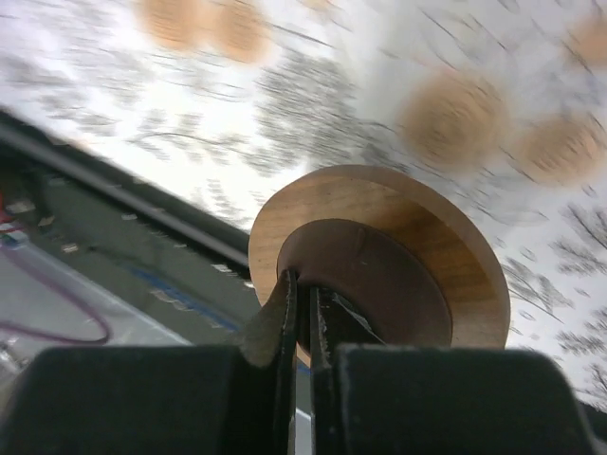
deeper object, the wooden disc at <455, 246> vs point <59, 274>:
Point <59, 274>
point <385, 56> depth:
15.0 cm
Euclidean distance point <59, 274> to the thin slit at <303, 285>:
38.9 cm
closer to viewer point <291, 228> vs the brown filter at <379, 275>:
The brown filter at <379, 275>
